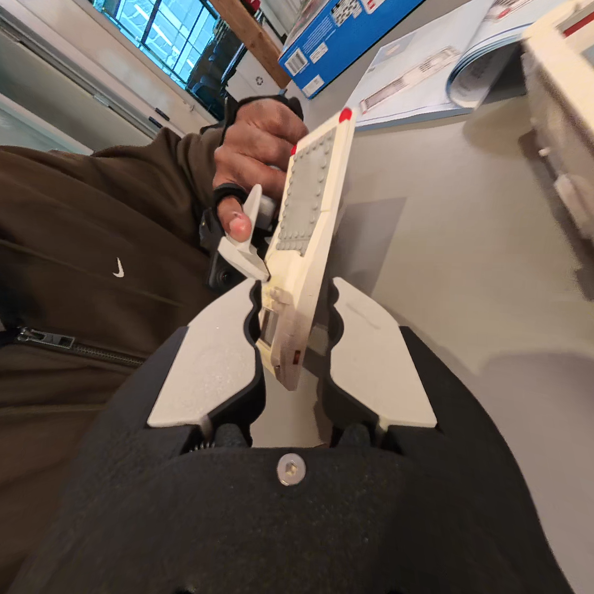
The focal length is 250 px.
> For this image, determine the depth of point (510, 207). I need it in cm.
14.9 centimetres
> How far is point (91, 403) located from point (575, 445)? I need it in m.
0.317 metres
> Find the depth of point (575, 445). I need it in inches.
3.9 inches
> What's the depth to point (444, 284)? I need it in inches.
6.2 inches
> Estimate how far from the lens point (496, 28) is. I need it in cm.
15.2 centimetres
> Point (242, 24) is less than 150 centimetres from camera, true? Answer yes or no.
no
